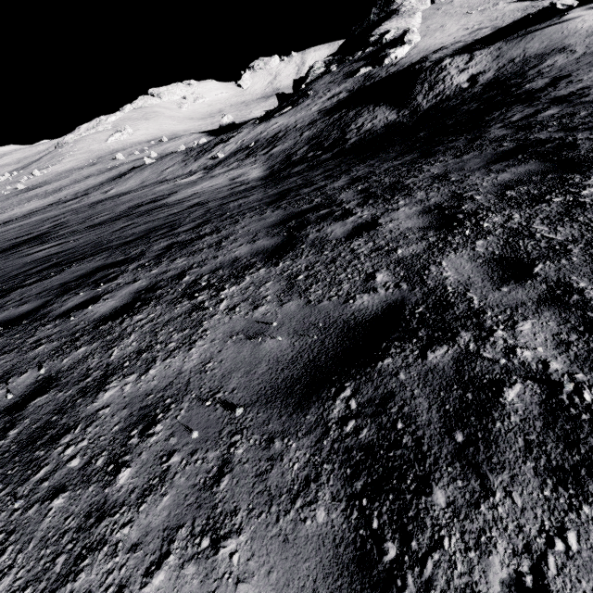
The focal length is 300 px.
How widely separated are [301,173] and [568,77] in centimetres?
1100

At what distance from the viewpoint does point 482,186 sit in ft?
14.1

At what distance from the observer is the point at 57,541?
1.39m

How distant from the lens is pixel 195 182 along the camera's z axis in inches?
934

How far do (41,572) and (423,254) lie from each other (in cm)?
333

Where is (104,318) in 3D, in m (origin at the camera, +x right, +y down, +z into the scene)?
(-2.35, 0.27, 3.62)

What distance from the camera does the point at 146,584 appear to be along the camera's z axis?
1.17 m

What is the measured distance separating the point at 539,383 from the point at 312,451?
117 centimetres

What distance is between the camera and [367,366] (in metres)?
1.85

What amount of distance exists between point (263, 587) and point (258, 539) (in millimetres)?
150

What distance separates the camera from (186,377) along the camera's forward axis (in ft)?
7.28

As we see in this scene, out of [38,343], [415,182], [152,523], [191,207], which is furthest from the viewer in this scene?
[191,207]

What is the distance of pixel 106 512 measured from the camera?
57.2 inches

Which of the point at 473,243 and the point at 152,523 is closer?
the point at 152,523

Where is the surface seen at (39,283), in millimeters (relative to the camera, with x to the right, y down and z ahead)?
(-5420, -283, 6250)

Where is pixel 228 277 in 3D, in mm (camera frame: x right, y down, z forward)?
(-869, -242, 3785)

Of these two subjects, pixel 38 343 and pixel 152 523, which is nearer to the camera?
pixel 152 523

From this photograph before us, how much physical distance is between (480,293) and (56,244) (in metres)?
15.2

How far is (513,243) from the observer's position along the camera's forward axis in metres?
2.69

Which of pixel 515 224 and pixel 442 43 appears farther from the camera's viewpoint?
pixel 442 43

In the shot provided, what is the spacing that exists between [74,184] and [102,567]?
7157 cm

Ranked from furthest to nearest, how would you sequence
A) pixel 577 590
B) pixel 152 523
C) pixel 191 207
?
pixel 191 207
pixel 152 523
pixel 577 590

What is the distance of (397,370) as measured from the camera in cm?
176
